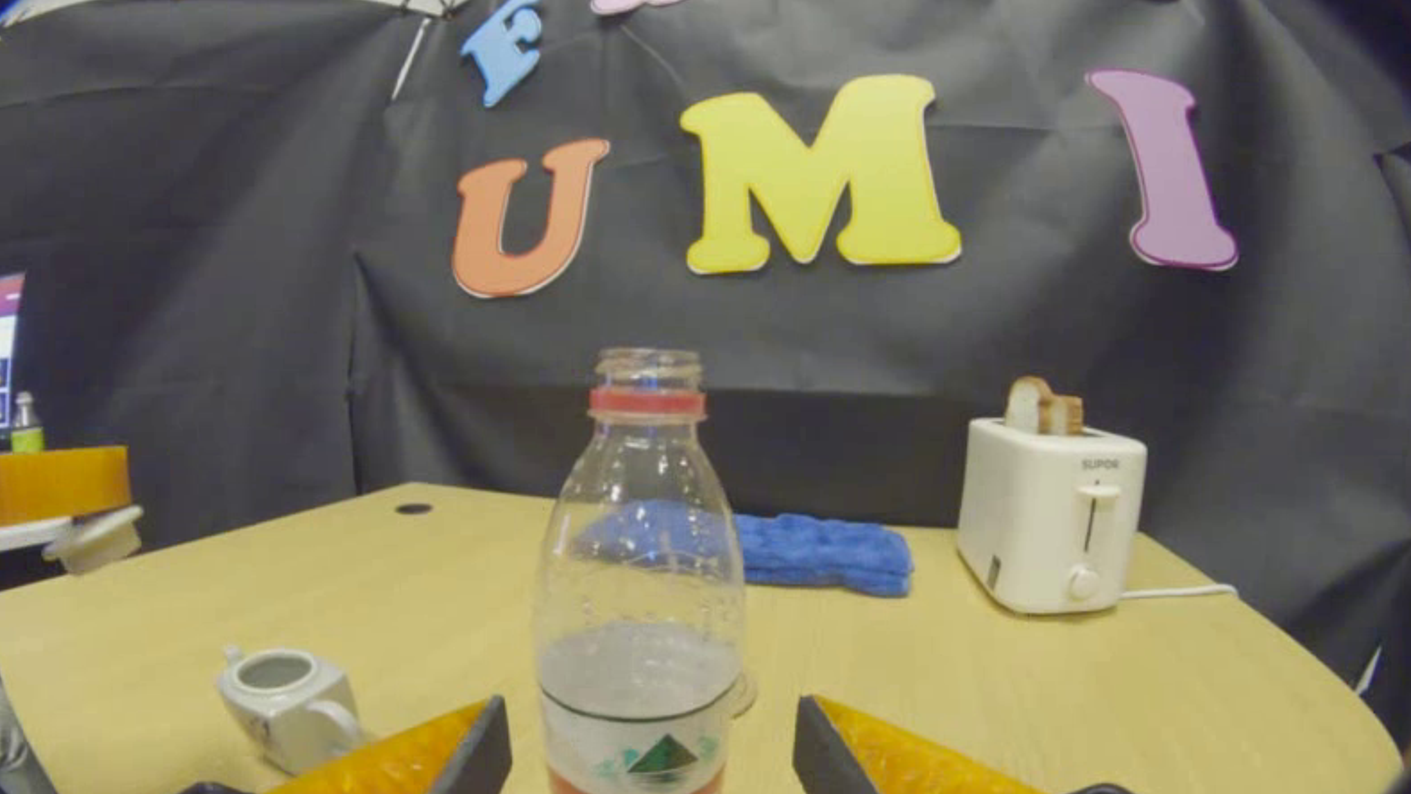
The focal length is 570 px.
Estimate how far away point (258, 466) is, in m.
0.951
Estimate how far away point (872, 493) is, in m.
0.667
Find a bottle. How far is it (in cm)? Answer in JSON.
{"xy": [636, 622], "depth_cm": 13.5}
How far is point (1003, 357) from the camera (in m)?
0.551
